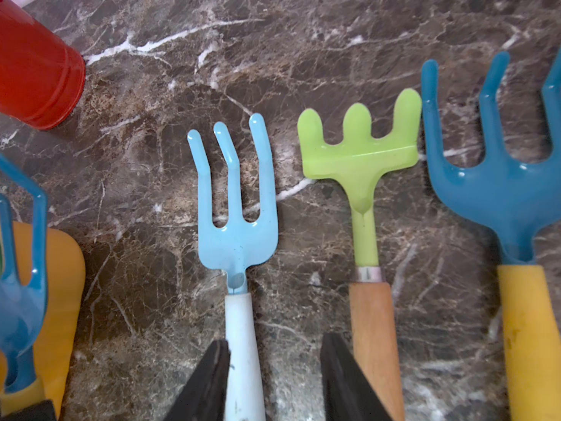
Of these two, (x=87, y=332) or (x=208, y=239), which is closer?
(x=208, y=239)

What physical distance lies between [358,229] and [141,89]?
0.757 feet

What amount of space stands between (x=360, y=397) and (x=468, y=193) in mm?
133

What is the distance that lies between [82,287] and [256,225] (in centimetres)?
16.6

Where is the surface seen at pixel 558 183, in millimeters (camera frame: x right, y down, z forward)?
(148, -14, 144)

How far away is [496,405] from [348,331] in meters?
0.079

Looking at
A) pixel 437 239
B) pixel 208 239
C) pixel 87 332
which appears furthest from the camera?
pixel 87 332

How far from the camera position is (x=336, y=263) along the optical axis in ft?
0.565

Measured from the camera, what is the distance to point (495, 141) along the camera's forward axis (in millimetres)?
158

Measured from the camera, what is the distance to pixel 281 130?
197 millimetres

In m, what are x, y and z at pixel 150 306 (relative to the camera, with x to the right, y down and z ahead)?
(-0.104, 0.071, 0.199)

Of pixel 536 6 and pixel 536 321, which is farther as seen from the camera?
pixel 536 6

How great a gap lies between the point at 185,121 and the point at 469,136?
21.1cm

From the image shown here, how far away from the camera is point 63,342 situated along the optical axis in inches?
7.70

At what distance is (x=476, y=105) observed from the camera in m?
0.168

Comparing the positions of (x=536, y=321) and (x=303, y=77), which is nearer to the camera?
(x=536, y=321)

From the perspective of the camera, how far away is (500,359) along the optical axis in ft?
0.476

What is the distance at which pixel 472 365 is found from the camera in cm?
14.7

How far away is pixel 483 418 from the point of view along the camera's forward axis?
143 mm

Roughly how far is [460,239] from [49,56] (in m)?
0.365

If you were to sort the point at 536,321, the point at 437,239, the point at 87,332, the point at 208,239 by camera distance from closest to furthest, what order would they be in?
the point at 536,321
the point at 437,239
the point at 208,239
the point at 87,332

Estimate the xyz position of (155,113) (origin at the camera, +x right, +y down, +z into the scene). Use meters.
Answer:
(-0.115, -0.083, 0.230)

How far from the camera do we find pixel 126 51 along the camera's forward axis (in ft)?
0.827
